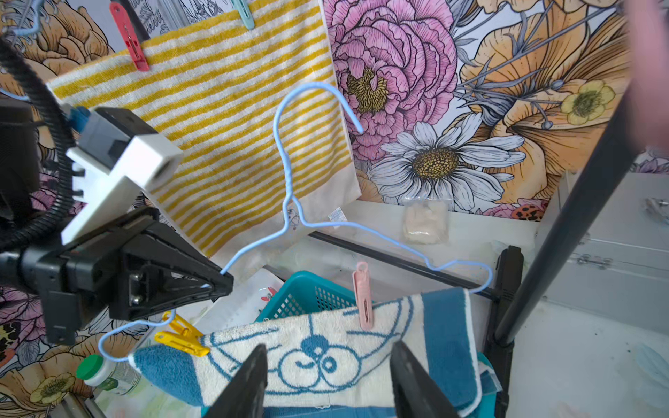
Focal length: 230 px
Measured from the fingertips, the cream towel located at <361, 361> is 7.2 inches away.
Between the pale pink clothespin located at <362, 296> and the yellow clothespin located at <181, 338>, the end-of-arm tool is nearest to the pale pink clothespin.
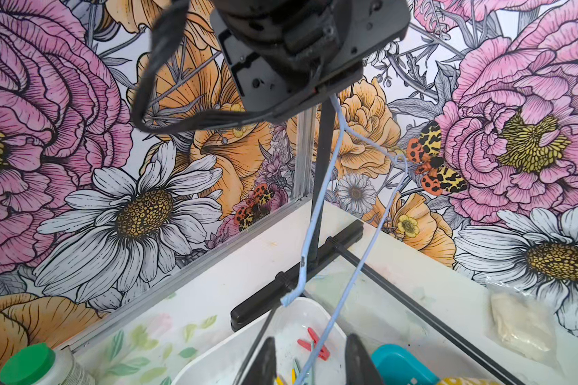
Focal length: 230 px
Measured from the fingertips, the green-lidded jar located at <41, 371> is 14.4 inches away.
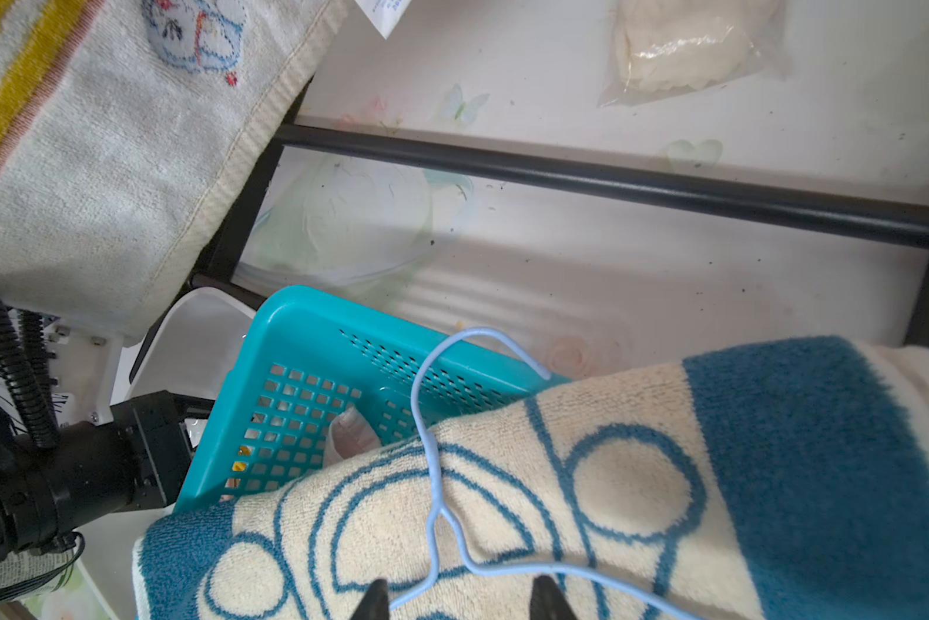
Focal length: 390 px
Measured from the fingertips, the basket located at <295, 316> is 7.9 inches away.
